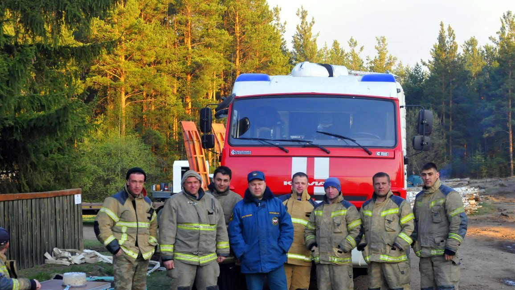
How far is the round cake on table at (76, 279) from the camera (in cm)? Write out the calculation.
Opposite edges: (62, 280), (86, 280)
Real span ~ 22.4 cm
Span in the image = 86 - 62 = 24 px
Focal length ~ 580 px
Depth = focal length * real span / span in the image = 580 * 22.4 / 24 = 541.3 cm
